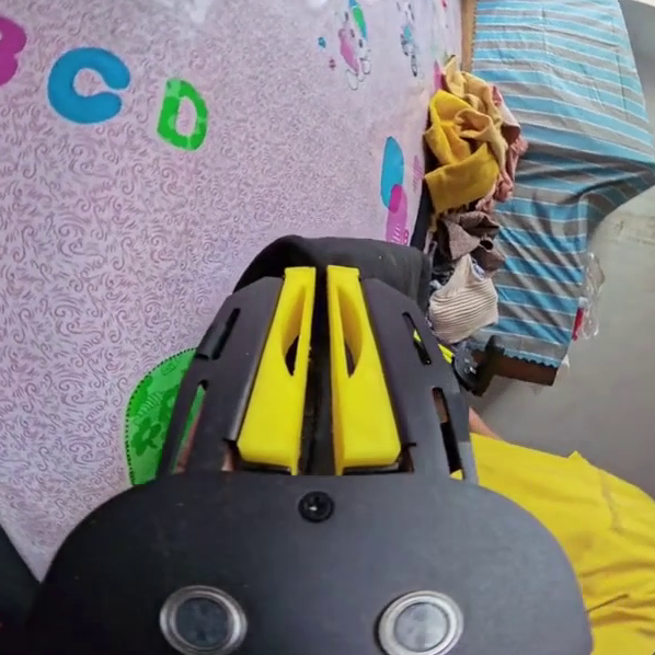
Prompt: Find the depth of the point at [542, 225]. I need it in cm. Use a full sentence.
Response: The camera sees the point at [542, 225] at a depth of 109.3 cm.

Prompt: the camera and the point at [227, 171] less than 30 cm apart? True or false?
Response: True

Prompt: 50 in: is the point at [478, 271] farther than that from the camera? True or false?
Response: False

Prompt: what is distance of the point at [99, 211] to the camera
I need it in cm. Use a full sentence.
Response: In camera coordinates, the point at [99, 211] has a depth of 10.7 cm.

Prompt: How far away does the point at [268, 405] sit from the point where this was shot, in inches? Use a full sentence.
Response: The estimated depth of the point at [268, 405] from the camera is 2.9 in.

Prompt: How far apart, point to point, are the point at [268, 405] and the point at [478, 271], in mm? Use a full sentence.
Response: The estimated distance from the point at [478, 271] to the point at [268, 405] is 1021 mm.

